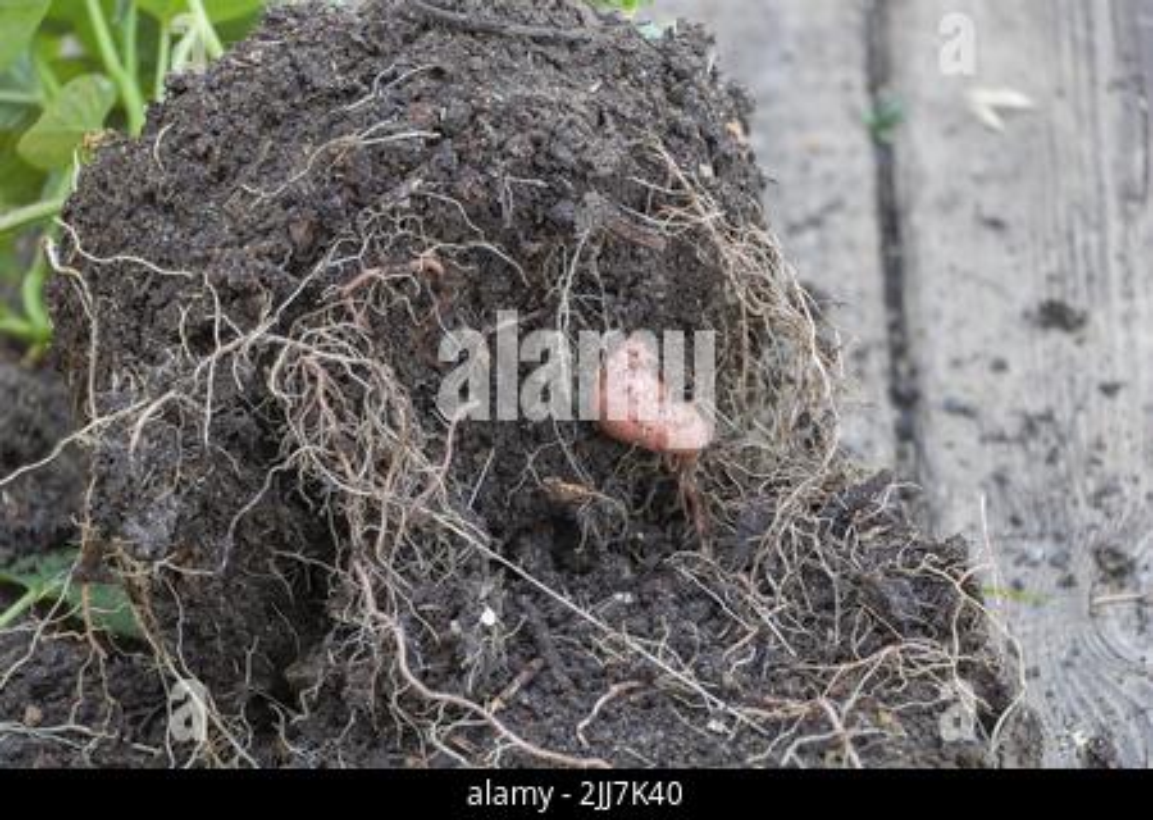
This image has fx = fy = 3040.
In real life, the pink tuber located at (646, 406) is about 1.6 inches long.
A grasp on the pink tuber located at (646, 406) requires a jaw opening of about 0.9 inches.
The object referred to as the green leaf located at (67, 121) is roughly 1.6 inches long.
